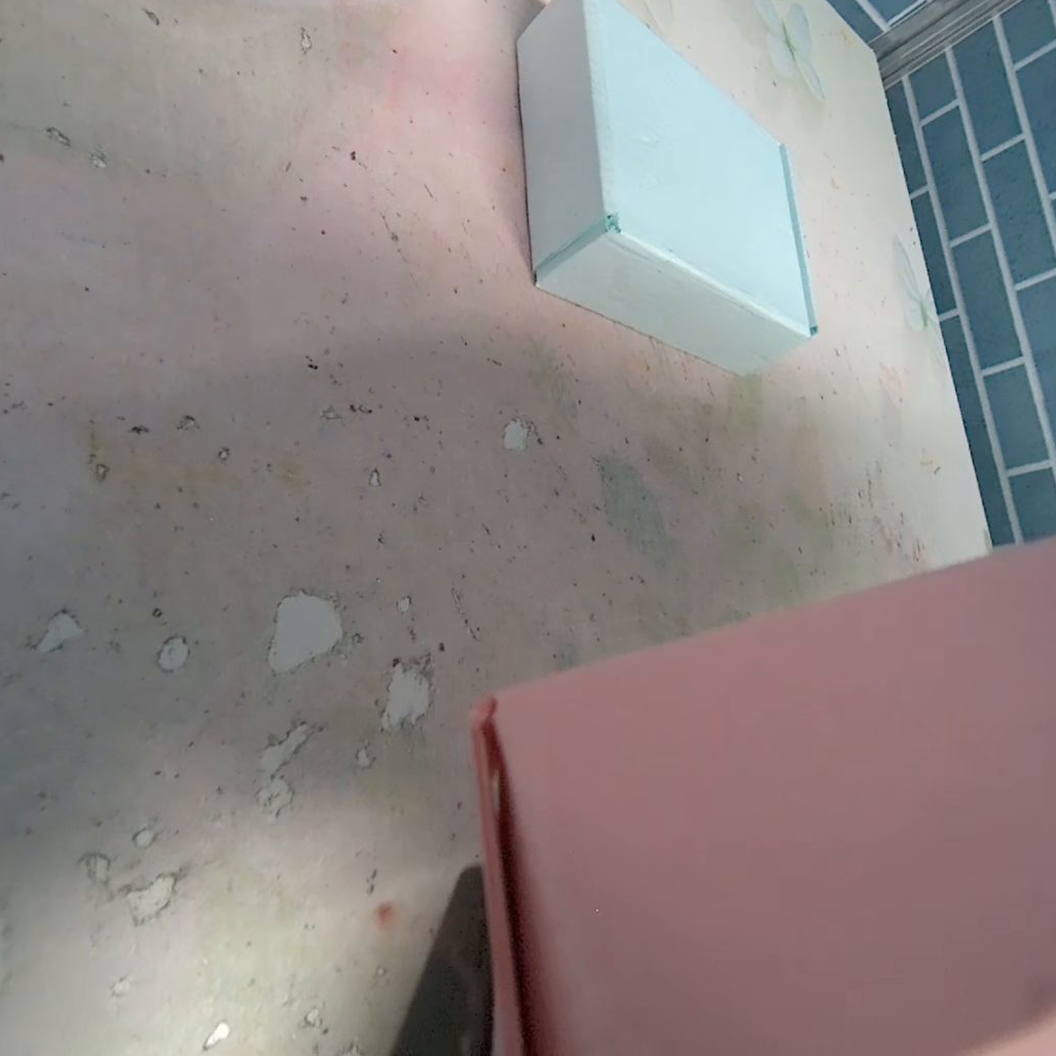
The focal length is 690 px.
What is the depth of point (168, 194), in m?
0.18
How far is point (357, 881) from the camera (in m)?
0.18
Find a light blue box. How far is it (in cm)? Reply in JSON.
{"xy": [662, 188], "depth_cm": 27.1}
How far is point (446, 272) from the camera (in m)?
0.24
